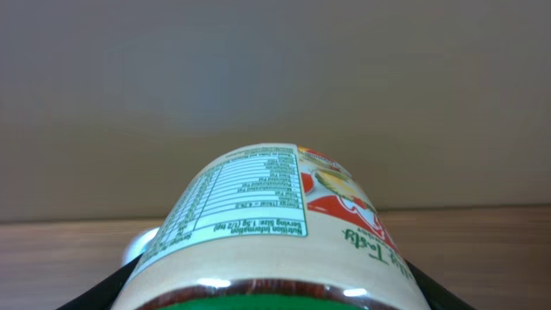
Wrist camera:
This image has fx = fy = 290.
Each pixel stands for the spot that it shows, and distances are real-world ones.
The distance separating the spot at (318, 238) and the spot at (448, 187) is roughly thirty centimetres.
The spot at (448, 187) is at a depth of thirty centimetres.
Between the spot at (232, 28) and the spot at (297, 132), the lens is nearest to the spot at (232, 28).
